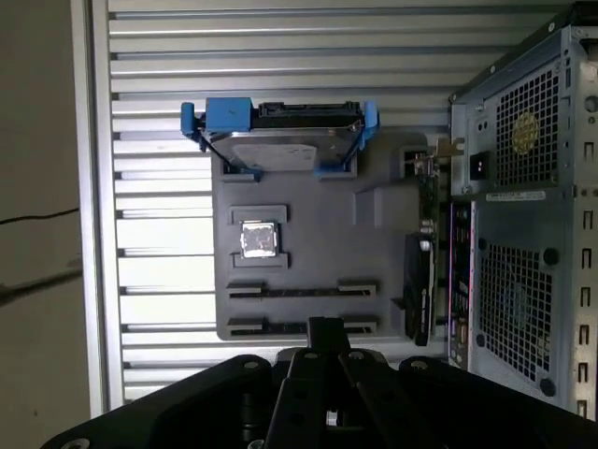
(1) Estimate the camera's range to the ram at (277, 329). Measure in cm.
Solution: 36.9cm
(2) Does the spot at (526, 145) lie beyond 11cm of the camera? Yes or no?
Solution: yes
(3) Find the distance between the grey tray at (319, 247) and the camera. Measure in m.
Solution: 0.369m
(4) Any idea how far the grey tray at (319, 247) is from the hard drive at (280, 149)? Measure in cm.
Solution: 13.5cm
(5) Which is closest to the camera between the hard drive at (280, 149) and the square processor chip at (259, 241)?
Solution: the hard drive
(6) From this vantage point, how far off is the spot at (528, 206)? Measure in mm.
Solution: 246mm
